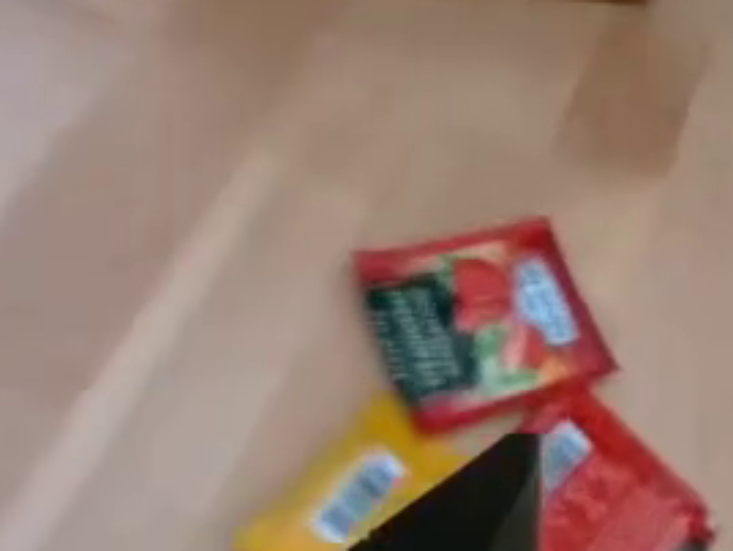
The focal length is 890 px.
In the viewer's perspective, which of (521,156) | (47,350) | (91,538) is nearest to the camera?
(91,538)

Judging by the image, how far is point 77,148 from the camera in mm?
301

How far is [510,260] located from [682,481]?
96 millimetres

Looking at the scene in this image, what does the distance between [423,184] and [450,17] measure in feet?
0.266

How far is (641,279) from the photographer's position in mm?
315

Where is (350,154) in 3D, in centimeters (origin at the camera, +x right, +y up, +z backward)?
(-0.4, 4.2, -31.9)

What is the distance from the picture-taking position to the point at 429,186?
31.8cm

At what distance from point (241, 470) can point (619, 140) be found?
0.193 m

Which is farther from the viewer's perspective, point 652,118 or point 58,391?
point 652,118

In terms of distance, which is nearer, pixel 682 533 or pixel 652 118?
pixel 682 533

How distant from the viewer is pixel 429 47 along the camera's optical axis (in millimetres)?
348

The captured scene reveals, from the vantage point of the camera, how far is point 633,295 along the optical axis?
31.2 cm

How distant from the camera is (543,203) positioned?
0.324 meters

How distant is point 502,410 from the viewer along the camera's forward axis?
0.278 meters

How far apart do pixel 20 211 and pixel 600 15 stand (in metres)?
0.237

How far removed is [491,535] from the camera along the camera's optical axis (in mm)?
76

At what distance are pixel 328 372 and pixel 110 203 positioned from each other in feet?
0.274

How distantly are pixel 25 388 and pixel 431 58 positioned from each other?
0.182m

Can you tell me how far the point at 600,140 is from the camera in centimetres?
34.3

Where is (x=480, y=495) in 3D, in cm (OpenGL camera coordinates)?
(1.1, -2.1, -8.4)

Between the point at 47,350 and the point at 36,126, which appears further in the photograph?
the point at 36,126

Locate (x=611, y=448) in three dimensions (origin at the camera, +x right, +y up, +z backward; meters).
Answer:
(0.080, -0.056, -0.278)

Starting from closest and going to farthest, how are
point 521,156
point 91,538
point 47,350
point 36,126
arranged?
point 91,538, point 47,350, point 36,126, point 521,156
